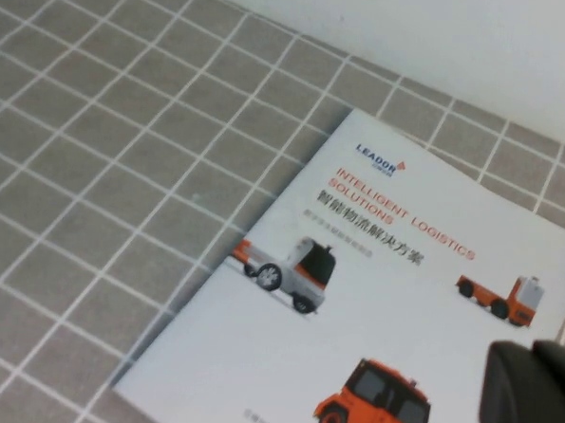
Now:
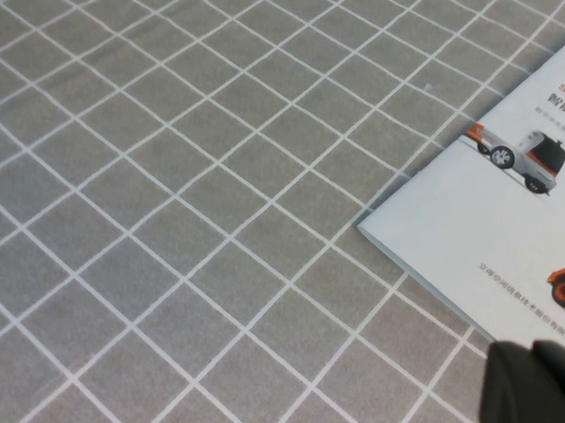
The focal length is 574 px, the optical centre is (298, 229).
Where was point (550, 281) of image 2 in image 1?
[316, 414]
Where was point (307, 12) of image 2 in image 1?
[57, 116]
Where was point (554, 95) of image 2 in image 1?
[323, 192]
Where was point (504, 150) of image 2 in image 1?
[272, 268]
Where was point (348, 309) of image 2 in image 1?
out of view
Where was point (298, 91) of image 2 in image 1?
[47, 222]
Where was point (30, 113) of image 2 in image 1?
out of view
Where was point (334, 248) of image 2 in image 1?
[89, 418]
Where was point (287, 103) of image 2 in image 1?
[34, 240]
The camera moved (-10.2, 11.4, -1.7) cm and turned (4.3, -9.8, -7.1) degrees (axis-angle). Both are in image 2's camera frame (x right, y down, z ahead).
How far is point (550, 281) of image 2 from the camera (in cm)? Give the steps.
Match in image 1: (316, 414)
Lens distortion: small
Corrected for the turn = (316, 414) rotated by (-4.3, 9.8, 7.1) degrees = (390, 474)
Shift in y = 474 - 281 = 193 px
Pixels from centre = 474 - 229 = 245 px
Depth = (focal length * move down - pixels from centre * move ahead) / shift = (574 * 11.4 - 245 * (-1.7)) / 193 = (6543.6 - (-416.5)) / 193 = 6960.1 / 193 = 36.1 cm
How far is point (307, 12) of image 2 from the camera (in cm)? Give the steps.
Match in image 1: (57, 116)
Lens distortion: small
Corrected for the turn = (57, 116) rotated by (-4.3, 9.8, 7.1) degrees = (180, 144)
Shift in y = 144 - 12 = 132 px
Pixels from centre = 144 - 229 = -85 px
Depth = (focal length * move down - pixels from centre * move ahead) / shift = (574 * 11.4 - (-85) * (-1.7)) / 132 = (6543.6 - 144.5) / 132 = 6399.1 / 132 = 48.5 cm
